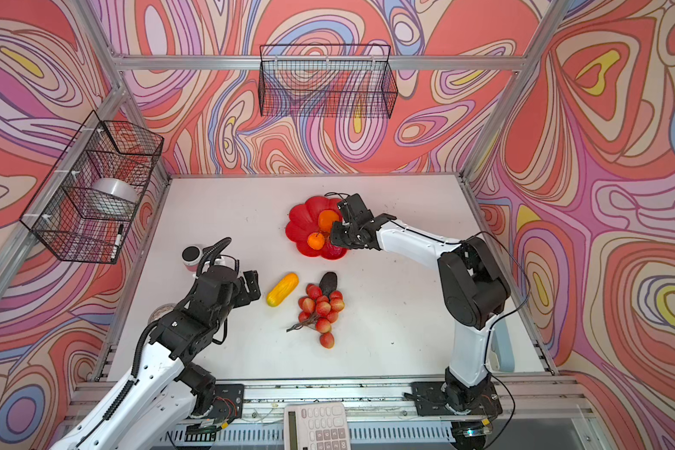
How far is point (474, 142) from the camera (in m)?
1.177
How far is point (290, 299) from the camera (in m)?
0.912
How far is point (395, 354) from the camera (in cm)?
83.0
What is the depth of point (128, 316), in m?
0.890
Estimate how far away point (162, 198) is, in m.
1.226
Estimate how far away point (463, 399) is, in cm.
65.4
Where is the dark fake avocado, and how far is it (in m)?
(328, 282), 0.909 m
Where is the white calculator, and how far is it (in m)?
(319, 423), 0.701 m
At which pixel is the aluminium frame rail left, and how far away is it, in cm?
(116, 103), 89.8 cm
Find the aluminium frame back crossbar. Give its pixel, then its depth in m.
(121, 63), 0.908 m
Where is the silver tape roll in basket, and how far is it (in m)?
(109, 197), 0.712 m
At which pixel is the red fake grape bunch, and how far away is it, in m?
(317, 310), 0.809 m
